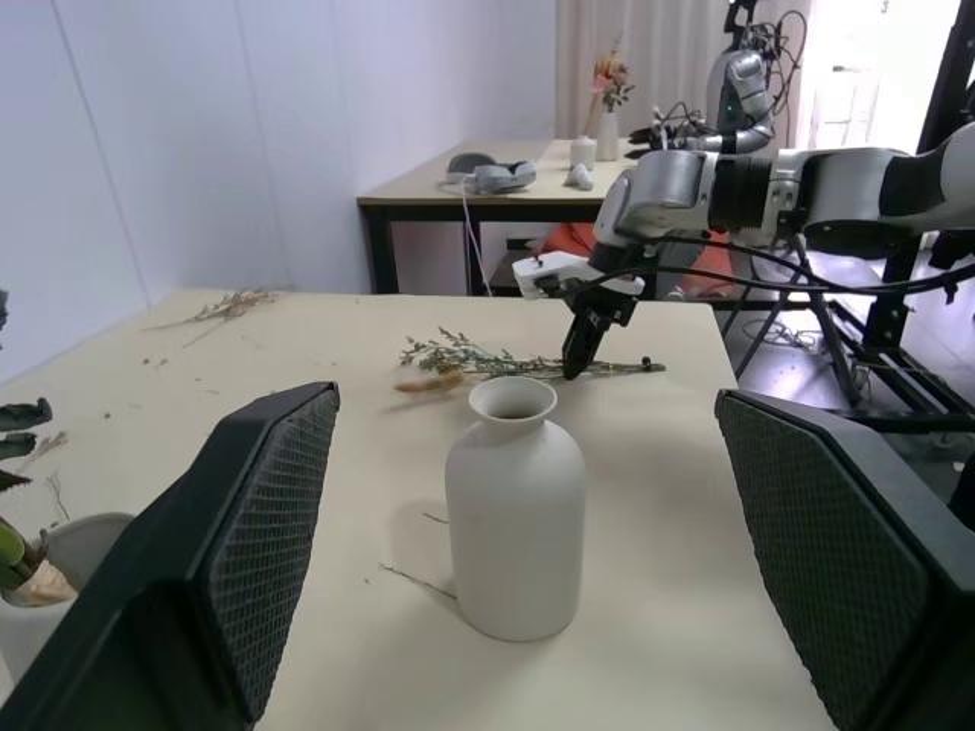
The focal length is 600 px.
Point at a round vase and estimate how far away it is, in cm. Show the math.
Location: (515, 471)
Opposite edges: (514, 376), (514, 640)
Size in the image = 640 − 376 = 264 px
Actual size ≈ 13.9 cm
Depth = focal length × actual size ÷ size in the image = 600 × 13.9 ÷ 264 = 31.6 cm
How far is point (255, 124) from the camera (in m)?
0.969
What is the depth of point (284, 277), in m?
1.087
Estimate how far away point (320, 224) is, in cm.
118.7
